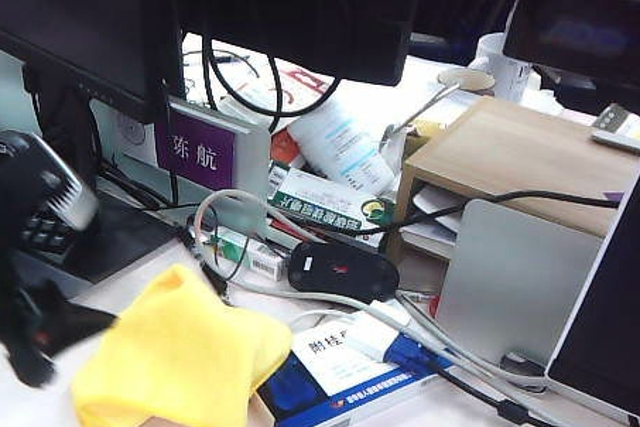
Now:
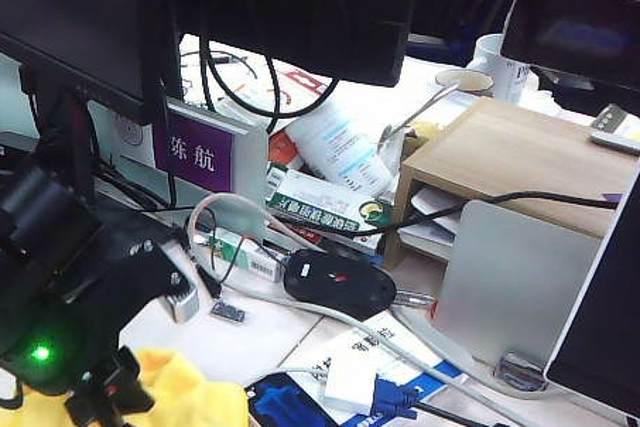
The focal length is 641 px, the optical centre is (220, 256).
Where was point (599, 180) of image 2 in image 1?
[601, 179]
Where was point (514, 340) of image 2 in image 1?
[515, 340]
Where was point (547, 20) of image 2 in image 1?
[549, 19]
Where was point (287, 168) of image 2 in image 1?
[289, 167]
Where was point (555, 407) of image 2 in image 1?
[557, 405]
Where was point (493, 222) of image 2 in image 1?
[495, 221]
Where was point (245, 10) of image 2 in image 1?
[247, 9]
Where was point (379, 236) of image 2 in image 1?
[381, 235]
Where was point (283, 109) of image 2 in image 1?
[285, 108]
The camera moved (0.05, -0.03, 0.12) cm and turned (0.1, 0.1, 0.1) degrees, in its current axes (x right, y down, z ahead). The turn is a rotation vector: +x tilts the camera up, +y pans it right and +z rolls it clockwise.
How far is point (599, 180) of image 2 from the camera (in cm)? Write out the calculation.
Match in image 1: (601, 179)
Lens distortion: small
With the camera's turn undone = (601, 179) rotated by (-0.1, -0.1, -0.1) degrees = (599, 180)
Parallax in x = 599 − 599 = 0 px, too small to triangulate
Depth ≈ 61.0 cm
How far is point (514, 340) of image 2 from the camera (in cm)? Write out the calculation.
Match in image 1: (515, 340)
Lens distortion: small
With the camera's turn undone = (515, 340) rotated by (-0.1, -0.1, -0.1) degrees = (514, 341)
Parallax in y = 341 − 340 = 1 px, too small to triangulate
Depth ≈ 57.9 cm
